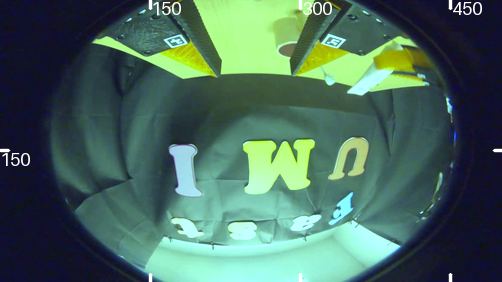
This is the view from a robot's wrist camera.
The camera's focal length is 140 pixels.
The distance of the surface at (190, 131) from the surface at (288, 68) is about 532 mm.
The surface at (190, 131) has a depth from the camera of 568 mm.
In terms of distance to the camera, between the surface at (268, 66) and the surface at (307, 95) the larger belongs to the surface at (307, 95).
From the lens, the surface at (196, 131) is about 571 mm away.
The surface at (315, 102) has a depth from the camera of 582 mm.
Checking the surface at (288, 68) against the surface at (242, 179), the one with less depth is the surface at (288, 68).
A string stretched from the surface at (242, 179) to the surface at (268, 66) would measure 599 mm.
